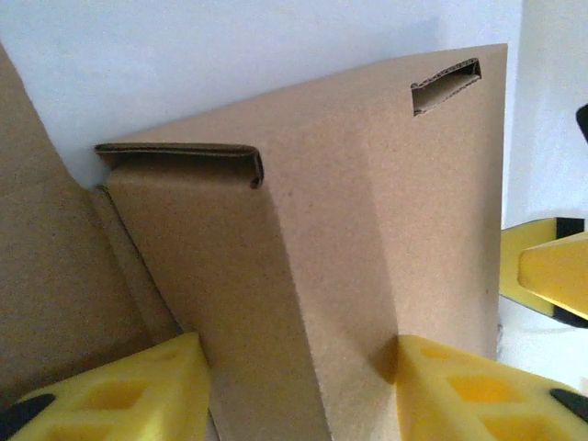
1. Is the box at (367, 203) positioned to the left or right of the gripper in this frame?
right
